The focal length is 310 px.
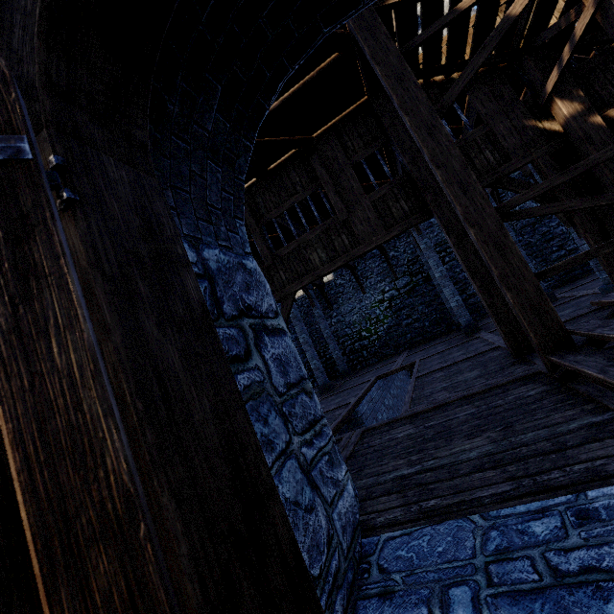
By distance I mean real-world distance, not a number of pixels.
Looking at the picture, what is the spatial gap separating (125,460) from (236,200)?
242 cm

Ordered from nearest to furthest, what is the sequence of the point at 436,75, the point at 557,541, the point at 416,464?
the point at 557,541 → the point at 416,464 → the point at 436,75

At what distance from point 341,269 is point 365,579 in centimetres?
1763

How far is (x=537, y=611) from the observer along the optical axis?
1.26 metres

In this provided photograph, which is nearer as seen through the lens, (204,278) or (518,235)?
(204,278)

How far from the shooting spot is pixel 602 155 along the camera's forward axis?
3447mm

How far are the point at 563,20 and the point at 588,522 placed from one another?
602cm

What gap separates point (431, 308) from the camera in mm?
16641

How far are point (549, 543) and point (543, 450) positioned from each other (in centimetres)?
106

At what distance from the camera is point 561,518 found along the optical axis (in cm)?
166

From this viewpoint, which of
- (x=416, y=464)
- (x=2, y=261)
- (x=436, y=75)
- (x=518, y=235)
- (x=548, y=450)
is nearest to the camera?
(x=2, y=261)

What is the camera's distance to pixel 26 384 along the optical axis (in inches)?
19.0

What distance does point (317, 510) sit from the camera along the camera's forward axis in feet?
5.96

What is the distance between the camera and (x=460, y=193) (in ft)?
12.9

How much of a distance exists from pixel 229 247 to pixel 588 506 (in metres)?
2.70

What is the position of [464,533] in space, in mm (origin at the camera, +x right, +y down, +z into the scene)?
(951, 1367, 1850)

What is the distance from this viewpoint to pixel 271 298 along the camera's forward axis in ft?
8.59

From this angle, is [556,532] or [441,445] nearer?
[556,532]

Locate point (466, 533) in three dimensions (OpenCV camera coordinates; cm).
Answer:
(96, 136, 184)

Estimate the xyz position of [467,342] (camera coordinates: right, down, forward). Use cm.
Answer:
(501, 112, 956)

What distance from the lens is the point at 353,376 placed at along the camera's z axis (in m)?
15.1

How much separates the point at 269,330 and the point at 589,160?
412 centimetres

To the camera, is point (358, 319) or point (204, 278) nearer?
point (204, 278)
